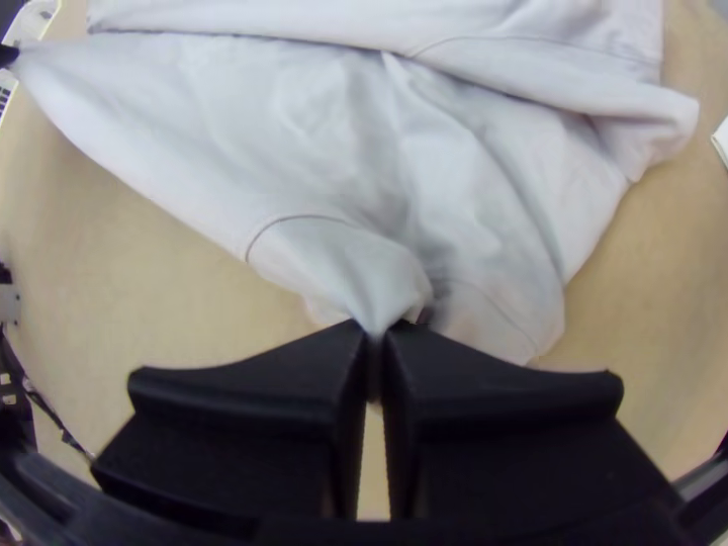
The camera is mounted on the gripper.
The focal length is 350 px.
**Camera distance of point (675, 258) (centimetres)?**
Close to 17.2 centimetres.

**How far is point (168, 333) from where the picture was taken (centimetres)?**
About 23.0 centimetres.

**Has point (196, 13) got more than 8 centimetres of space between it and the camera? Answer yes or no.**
yes

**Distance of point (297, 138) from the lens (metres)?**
Roughly 0.180 metres.

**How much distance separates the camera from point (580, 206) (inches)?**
Its depth is about 6.4 inches.

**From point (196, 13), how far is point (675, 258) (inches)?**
They're about 16.5 inches apart.

